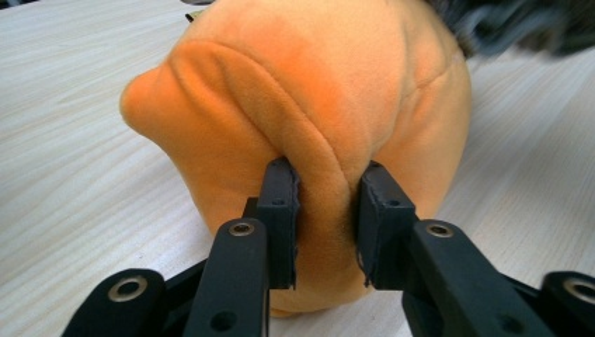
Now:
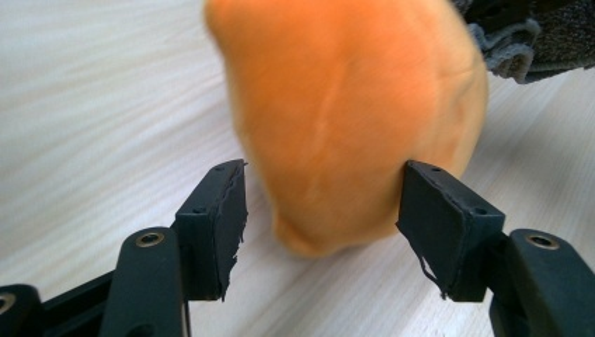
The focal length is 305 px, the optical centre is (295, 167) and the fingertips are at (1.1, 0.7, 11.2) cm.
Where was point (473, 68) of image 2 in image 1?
[448, 71]
